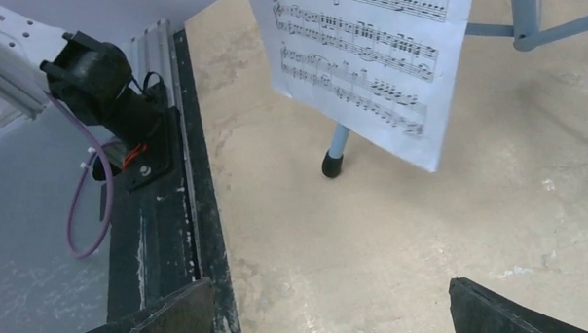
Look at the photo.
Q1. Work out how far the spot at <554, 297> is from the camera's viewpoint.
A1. 27.5 cm.

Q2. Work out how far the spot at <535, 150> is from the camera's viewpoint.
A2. 34.1 cm.

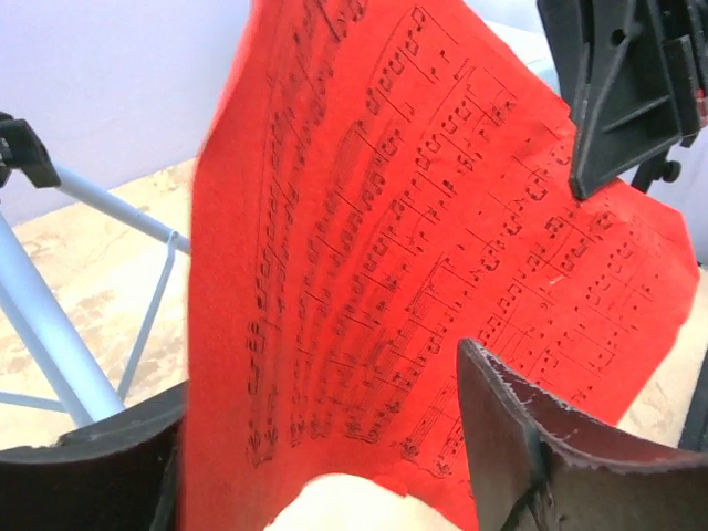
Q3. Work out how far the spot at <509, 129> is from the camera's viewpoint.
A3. 21.0 cm.

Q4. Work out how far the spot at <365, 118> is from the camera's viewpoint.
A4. 17.9 cm.

